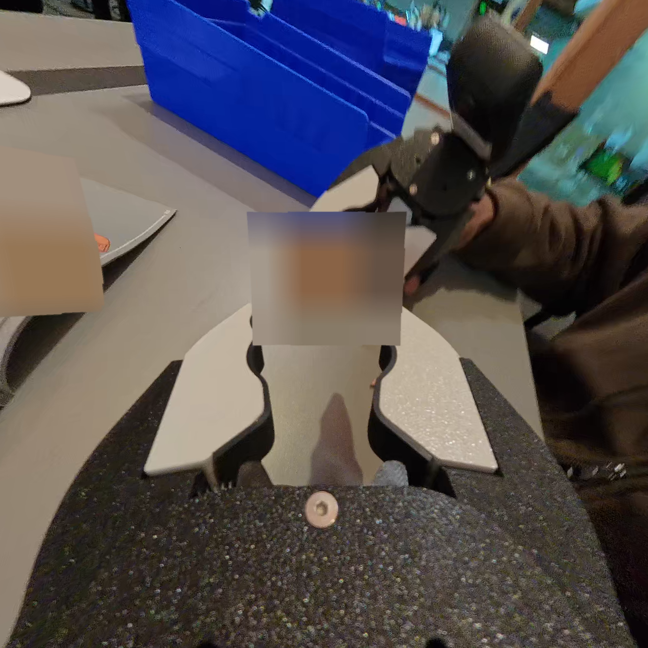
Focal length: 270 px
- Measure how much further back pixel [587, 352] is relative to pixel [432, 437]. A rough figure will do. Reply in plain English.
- Behind pixel [432, 437], at a greater camera distance, sits pixel [587, 352], by 20 centimeters.
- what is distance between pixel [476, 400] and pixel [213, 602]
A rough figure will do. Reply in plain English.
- The estimated distance from pixel [213, 602] to pixel [476, 400] is 7 centimeters.
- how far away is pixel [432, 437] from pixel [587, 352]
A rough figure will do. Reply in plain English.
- The estimated distance from pixel [432, 437] to pixel [587, 352] is 31 centimeters.
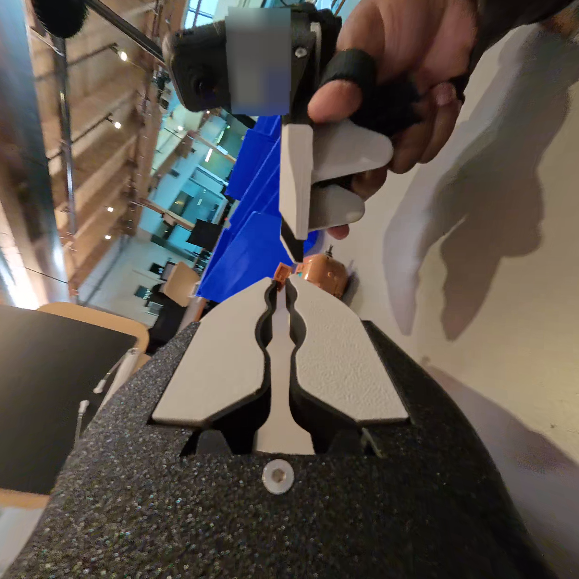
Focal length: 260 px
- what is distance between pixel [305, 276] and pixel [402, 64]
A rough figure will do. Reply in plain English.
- The estimated distance from pixel [402, 64] to pixel [305, 276] is 16 centimeters.
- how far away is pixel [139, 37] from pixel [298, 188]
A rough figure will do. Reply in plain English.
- The estimated distance from pixel [139, 37] to pixel [298, 188] is 170 centimeters.
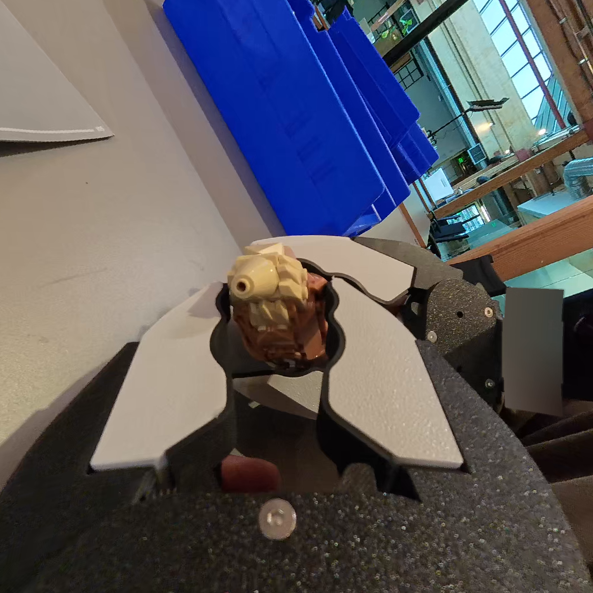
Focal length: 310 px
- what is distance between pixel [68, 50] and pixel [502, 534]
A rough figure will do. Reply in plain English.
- The estimated distance from pixel [502, 534] to pixel [68, 50] is 29 centimeters.
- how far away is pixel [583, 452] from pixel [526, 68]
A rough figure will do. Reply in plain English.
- The estimated distance from pixel [583, 452] to pixel [526, 68] is 700 centimeters.
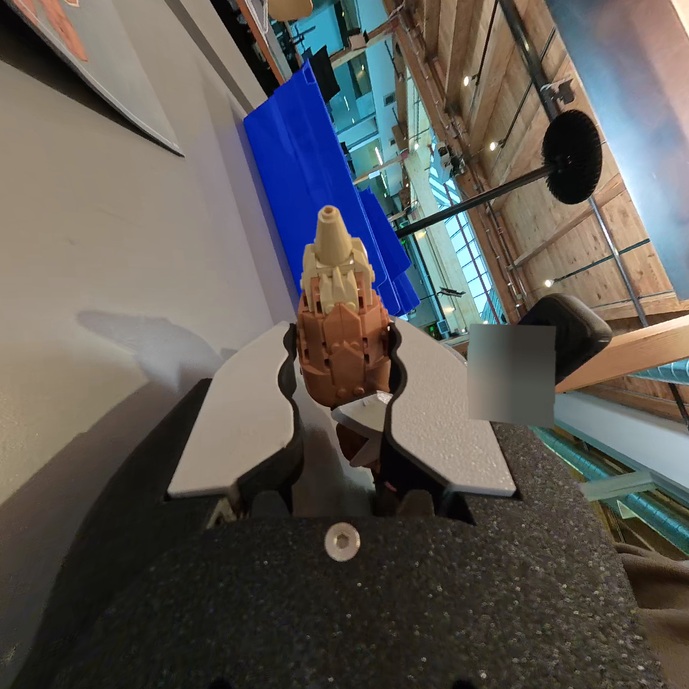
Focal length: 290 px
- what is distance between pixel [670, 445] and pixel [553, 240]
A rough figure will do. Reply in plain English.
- The estimated distance from pixel [553, 240] to pixel [670, 445] is 295 centimeters.
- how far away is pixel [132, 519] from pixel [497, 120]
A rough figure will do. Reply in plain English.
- The estimated distance from pixel [132, 519] to pixel [497, 120] is 626 centimeters.
